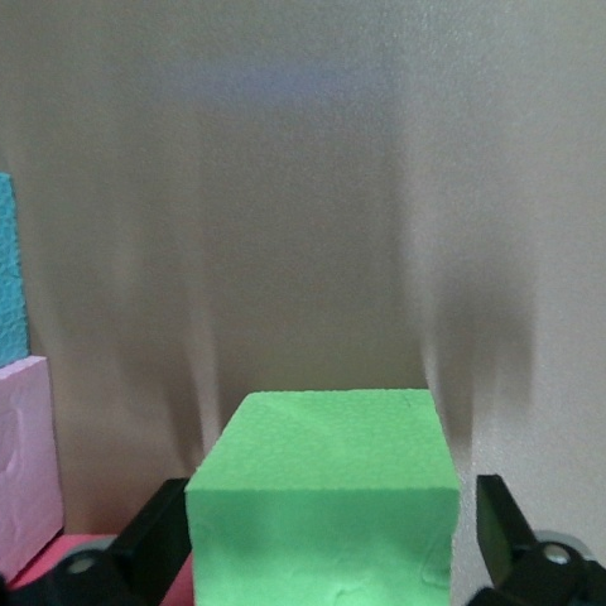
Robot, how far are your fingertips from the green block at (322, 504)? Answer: 5.9 centimeters, roughly.
